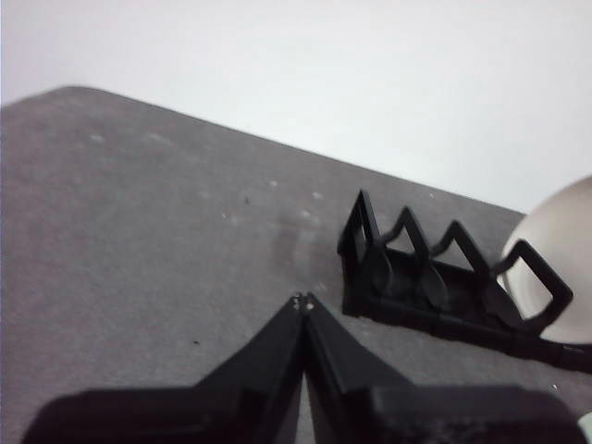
What distance separates the plate rack @ (435, 288) from the camera? (in meters) Return JSON.
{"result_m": 0.425}

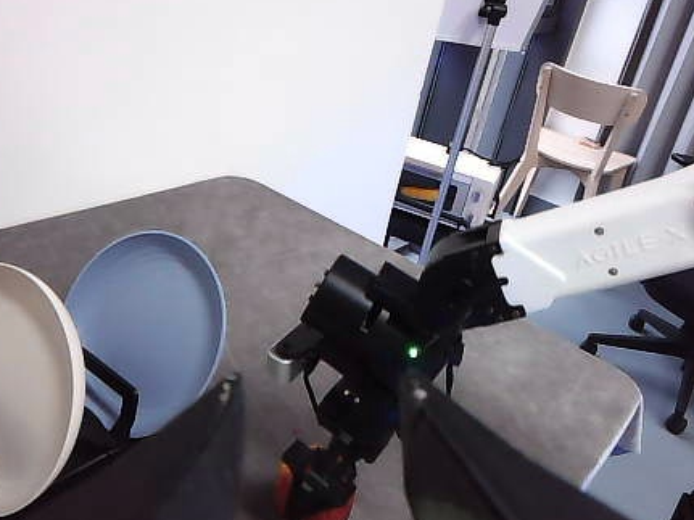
What distance separates pixel (343, 380) from the camera? (in meters) Return JSON.
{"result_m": 0.585}

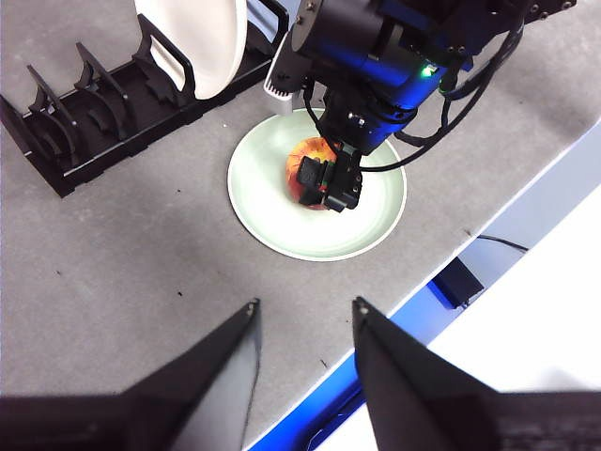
What distance separates the plate @ (281, 216) from the camera? (in meters) Return JSON.
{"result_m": 0.472}

